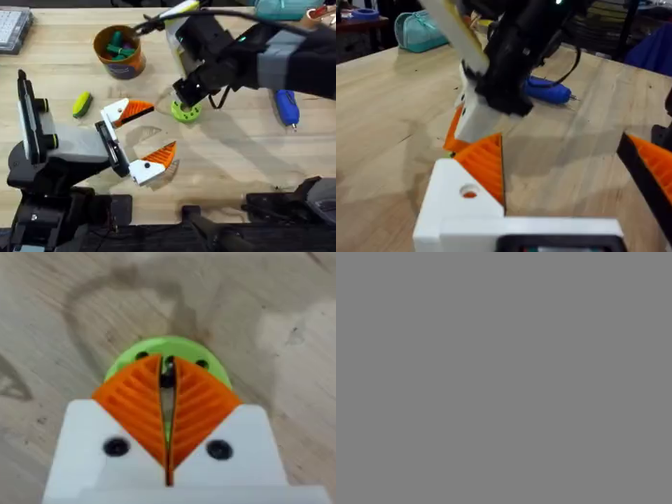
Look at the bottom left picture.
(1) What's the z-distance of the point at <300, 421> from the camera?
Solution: 263mm.
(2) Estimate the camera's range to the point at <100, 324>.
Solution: 245mm.
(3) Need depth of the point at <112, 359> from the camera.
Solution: 251mm.
